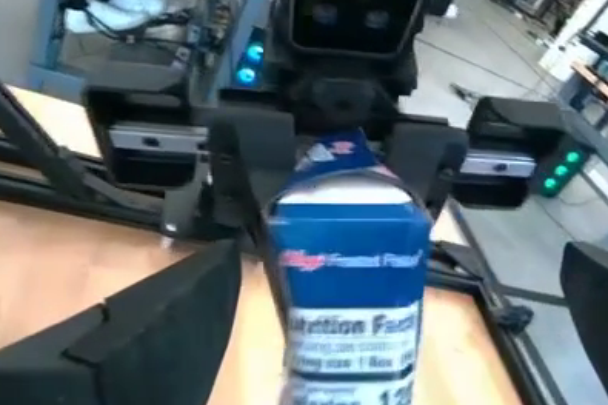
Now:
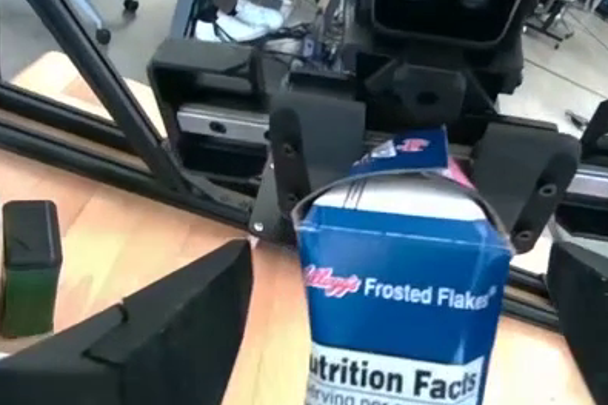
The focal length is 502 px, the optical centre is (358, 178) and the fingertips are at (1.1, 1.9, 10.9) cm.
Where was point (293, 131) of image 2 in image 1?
[230, 142]
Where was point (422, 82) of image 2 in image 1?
[337, 93]
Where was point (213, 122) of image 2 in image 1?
[146, 137]
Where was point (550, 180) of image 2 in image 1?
[447, 165]
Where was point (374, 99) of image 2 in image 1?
[296, 108]
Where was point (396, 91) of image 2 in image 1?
[315, 101]
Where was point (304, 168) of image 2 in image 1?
[242, 173]
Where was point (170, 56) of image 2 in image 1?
[104, 79]
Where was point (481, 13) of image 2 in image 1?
[381, 31]
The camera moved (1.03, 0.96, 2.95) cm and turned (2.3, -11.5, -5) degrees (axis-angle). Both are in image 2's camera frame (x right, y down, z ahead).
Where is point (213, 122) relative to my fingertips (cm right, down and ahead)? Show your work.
Match in image 1: (146, 137)
Lens distortion: small
With the camera's turn undone = (146, 137) rotated by (-2.3, 11.5, 5) degrees = (260, 146)
Disparity in x = 260 − 213 = 47 px
Pixels from centre = 260 − 358 = -98 px
Depth = (focal length × move right − pixels from centre × move ahead) ÷ disparity = (502 × 1.03 − (-98) × 2.95) ÷ 47 = (517.06 − (-289.1)) ÷ 47 = 806.16 ÷ 47 = 17.2 cm
Right of the camera = (x − centre x) × depth ÷ focal length = (213 − 358) × 17.2 ÷ 502 = -5.0 cm
Down from the camera = (y − centre y) × depth ÷ focal length = (122 − 178) × 17.2 ÷ 502 = -1.9 cm
From the fingertips = (right, down, depth) − fingertips = (-5.0, -1.9, 17.2) − (1.1, 1.9, 10.9) = (-6.1, -3.8, 6.3) cm
Is that point where the fingertips would close? no
